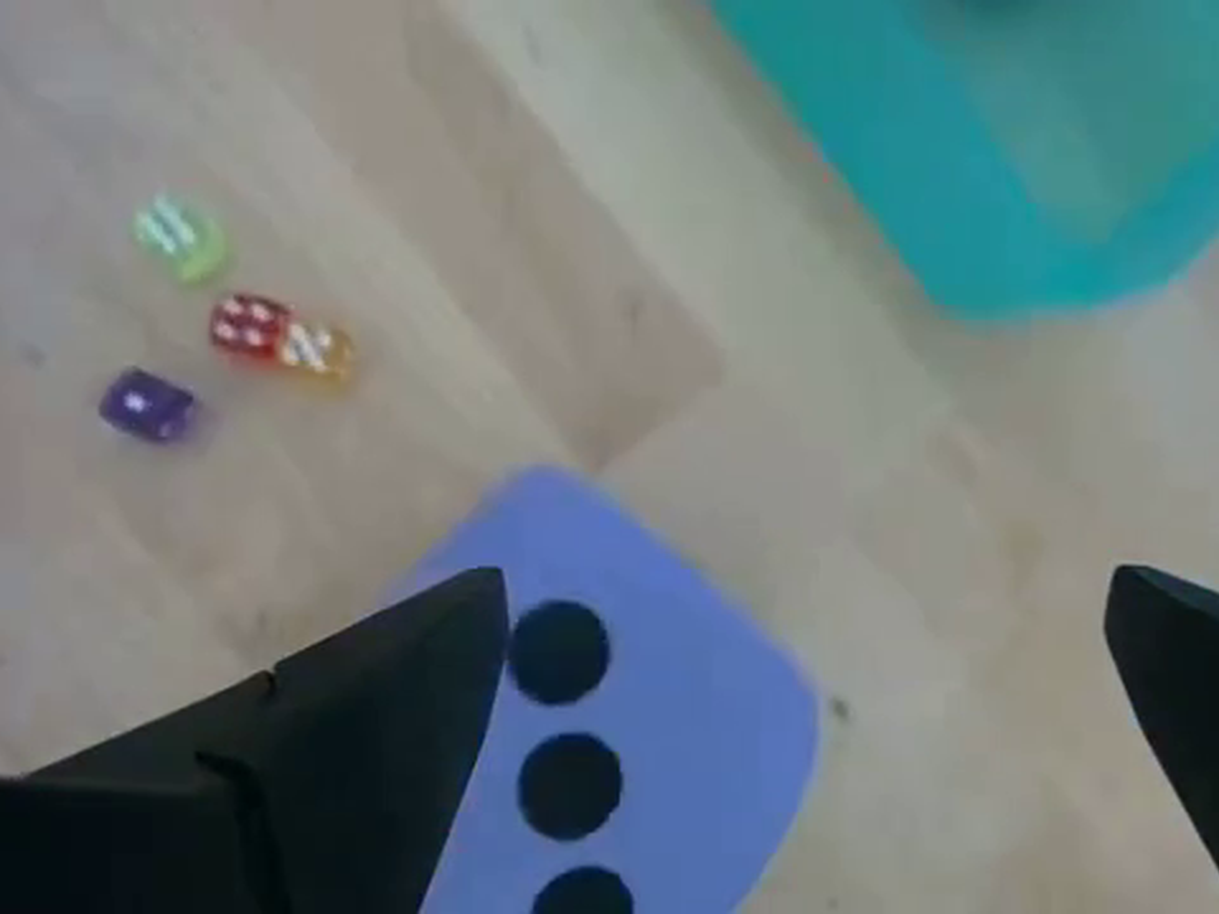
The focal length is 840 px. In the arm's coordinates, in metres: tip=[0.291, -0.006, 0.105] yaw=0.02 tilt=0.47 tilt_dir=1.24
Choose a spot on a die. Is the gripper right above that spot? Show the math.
Die: at (608, 740)
Going straight down, the gripper lands at: (689, 567)
Error right in the image ≈ -0.025 m
Error up in the image ≈ -0.026 m
Image right, in the arm's axes = (cos(yaw), sin(yaw)) = (cos(0.02), sin(0.02)) = (1.000, 0.020)
Image up, in the arm's axes = (-sin(yaw), cos(yaw)) = (-0.020, 1.000)
Move = error right * image right + error up * image up = -0.025 * (1.000, 0.020) + (-0.026) * (-0.020, 1.000) = (-0.024, -0.026) m
Goal = tip + move = (0.291, -0.006) + (-0.024, -0.026) = (0.267, -0.032) m
Length of the move = sqrt((-0.024)^2 + (-0.026)^2) = 0.035 m
Lined up (within 0.02 m)? 0.035 >= 0.02, so no
